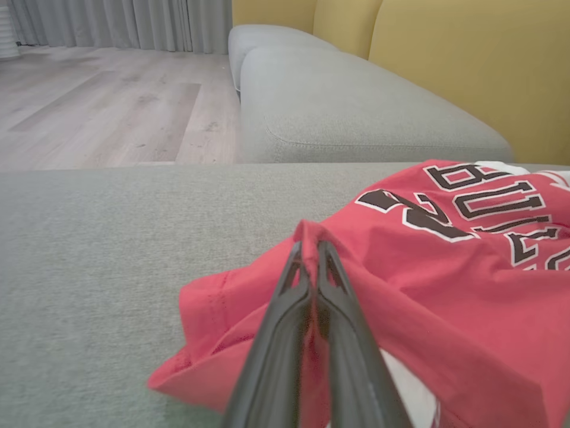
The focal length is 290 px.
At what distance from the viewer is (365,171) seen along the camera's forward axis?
0.334 m

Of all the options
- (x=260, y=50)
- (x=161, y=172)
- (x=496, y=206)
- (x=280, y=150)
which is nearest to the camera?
(x=496, y=206)

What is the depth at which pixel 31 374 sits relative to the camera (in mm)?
134

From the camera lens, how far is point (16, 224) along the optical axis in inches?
8.87

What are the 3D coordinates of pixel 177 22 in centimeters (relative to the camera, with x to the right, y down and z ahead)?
(-104.4, -186.2, 297.0)

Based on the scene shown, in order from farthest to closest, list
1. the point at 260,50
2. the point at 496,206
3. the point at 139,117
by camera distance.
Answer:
the point at 139,117, the point at 260,50, the point at 496,206

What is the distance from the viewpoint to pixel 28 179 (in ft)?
0.964

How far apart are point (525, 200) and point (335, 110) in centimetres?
42.1

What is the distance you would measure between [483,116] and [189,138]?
1100 millimetres

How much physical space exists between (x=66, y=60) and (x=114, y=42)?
70.9cm

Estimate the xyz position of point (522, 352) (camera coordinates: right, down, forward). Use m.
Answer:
(0.126, 0.074, 0.137)

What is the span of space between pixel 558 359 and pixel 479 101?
0.809 m

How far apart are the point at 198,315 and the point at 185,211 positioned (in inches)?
4.72

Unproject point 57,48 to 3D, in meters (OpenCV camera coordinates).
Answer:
(-2.150, -1.571, 2.913)

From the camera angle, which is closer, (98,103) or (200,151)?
(200,151)

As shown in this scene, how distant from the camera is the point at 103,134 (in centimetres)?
128.4

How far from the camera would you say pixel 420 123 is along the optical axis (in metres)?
0.566

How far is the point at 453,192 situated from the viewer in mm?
236

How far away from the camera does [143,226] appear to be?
223 mm

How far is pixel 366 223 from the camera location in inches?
7.35

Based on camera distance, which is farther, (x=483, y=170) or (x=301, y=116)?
(x=301, y=116)

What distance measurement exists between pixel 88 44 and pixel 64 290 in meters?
3.715

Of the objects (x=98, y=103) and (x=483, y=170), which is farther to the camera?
(x=98, y=103)
